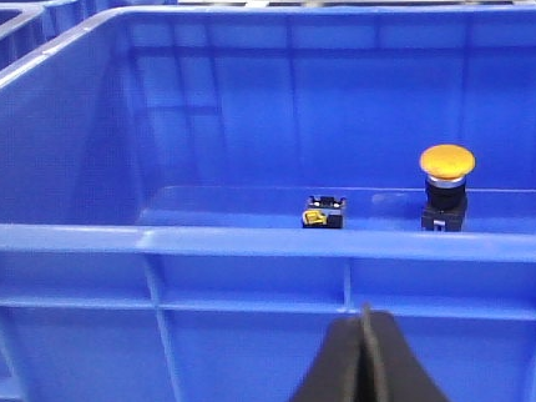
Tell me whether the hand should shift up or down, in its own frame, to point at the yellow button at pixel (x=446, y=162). It's down in the gripper's frame.
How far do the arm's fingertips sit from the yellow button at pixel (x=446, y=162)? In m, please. My estimate: 0.328 m.
